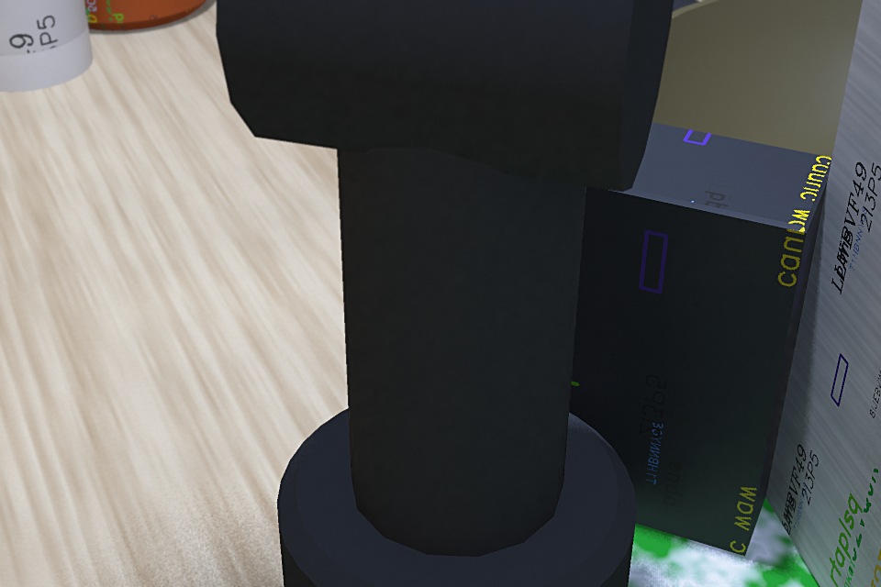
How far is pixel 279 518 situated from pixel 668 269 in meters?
0.092

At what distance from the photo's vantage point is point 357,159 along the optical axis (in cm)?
21.3

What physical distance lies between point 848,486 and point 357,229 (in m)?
0.121

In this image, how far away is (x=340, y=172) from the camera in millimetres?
224

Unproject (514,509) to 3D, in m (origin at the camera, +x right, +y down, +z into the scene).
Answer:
(0.014, 0.040, 0.248)

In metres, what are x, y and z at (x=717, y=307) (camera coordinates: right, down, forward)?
(0.055, 0.003, 0.266)

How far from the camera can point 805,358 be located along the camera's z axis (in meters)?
0.284

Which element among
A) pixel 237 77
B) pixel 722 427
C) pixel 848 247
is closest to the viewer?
pixel 237 77

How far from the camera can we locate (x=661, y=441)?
0.290 metres

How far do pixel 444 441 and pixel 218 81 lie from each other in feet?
0.992

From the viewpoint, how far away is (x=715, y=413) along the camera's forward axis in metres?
0.280

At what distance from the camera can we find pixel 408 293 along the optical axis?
0.219m

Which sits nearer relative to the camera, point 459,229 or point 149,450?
point 459,229

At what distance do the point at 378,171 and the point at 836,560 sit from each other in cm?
14.1

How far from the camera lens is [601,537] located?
25.5 centimetres

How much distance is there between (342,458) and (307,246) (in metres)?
0.146

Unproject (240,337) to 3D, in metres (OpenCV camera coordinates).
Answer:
(-0.056, 0.012, 0.370)

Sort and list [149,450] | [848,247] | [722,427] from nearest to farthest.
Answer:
1. [848,247]
2. [722,427]
3. [149,450]

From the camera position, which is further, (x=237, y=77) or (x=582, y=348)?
(x=582, y=348)

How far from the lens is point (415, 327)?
222 mm

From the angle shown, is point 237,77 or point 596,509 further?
point 596,509

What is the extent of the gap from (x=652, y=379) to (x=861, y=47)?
81mm

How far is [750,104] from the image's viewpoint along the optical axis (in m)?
0.454
